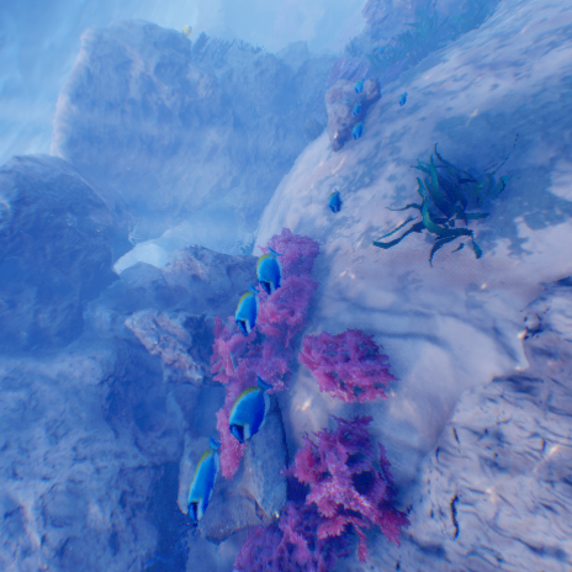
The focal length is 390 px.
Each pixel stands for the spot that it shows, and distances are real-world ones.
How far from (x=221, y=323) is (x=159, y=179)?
9.02 metres

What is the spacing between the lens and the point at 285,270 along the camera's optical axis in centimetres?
833

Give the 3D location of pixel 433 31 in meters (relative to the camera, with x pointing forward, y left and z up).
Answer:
(11.33, -4.39, 7.67)

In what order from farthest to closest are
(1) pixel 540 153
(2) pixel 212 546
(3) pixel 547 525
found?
1. (2) pixel 212 546
2. (1) pixel 540 153
3. (3) pixel 547 525

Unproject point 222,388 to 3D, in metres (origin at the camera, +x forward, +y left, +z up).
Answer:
(8.72, 1.40, -2.14)

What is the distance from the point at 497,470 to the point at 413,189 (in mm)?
4387

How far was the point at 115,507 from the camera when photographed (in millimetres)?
6920

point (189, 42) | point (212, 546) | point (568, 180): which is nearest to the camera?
point (568, 180)

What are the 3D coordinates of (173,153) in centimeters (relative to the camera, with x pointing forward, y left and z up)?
(1440, 436, 515)

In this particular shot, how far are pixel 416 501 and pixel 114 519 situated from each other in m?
4.92

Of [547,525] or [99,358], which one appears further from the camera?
[99,358]

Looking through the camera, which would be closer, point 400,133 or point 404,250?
point 404,250

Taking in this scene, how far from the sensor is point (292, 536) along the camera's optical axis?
18.3ft

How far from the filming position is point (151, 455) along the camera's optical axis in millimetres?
7777

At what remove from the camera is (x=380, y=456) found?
542cm

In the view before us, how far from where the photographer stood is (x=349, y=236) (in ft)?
25.4

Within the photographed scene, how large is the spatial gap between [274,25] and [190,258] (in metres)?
26.5

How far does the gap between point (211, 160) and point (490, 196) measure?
11276mm

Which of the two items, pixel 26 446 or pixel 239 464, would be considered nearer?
pixel 239 464

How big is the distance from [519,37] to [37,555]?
41.7 feet

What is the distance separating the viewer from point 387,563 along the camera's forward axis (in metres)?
4.96

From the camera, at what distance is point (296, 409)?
265 inches

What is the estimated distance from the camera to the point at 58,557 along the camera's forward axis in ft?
21.6
